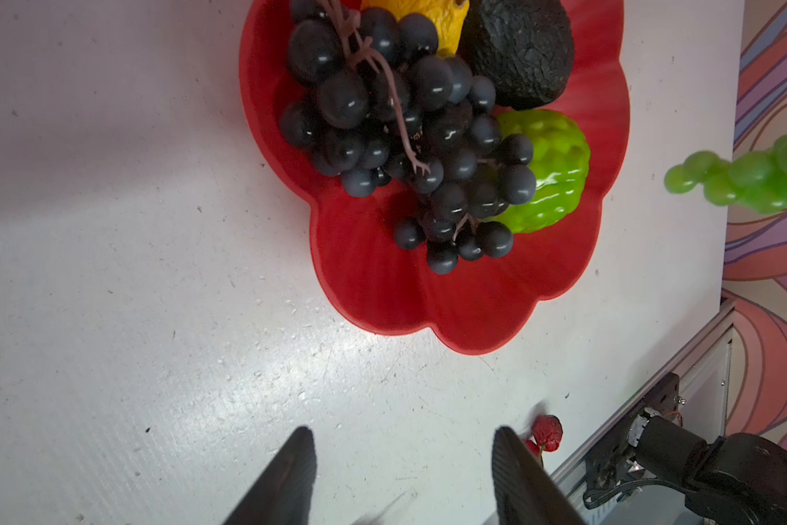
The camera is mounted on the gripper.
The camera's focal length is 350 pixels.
1. Would you say the fruit bowl at (381,285) or the avocado is closer to the gripper's fingertips?
fruit bowl
2. Should the gripper move to the right or to the left in order to line up with the bumpy lime-green fruit at (561,159)?
right
3. In this photo, which way must the bumpy lime-green fruit at (561,159) travel vertically to reach the fruit bowl at (381,285): up or down?
down
